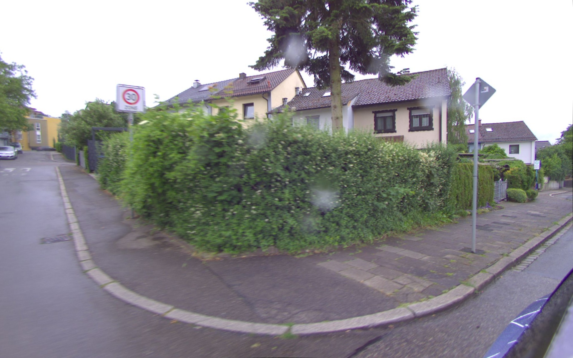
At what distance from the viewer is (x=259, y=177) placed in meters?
5.09

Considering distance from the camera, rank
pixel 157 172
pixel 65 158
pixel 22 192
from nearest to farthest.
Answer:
pixel 157 172, pixel 22 192, pixel 65 158

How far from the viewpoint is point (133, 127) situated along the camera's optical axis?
5.70 meters

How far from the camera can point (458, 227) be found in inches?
303

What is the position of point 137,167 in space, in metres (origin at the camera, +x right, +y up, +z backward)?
(-2.70, 0.14, -5.52)

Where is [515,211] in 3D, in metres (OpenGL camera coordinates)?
(8.89, -1.34, -11.33)

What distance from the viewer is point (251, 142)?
5019 millimetres

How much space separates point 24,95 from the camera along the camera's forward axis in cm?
4979

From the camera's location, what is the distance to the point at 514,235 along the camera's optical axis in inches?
273

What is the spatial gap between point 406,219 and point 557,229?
459 cm

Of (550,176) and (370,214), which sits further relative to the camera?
(550,176)

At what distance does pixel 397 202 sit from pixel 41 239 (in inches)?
313

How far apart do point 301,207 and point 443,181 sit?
5.37 meters

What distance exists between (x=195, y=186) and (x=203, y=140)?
799mm

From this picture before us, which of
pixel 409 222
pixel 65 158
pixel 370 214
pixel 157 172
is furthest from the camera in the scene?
pixel 65 158

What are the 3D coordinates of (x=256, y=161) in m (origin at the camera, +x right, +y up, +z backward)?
(-0.44, 0.24, -5.03)

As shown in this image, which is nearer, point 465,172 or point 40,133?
point 465,172

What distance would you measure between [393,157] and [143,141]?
5.36 metres

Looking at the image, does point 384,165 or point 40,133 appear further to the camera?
point 40,133

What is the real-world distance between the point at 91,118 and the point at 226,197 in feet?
66.1

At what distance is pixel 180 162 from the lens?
17.1ft

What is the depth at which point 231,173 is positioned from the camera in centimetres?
508

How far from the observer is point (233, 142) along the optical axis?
507cm
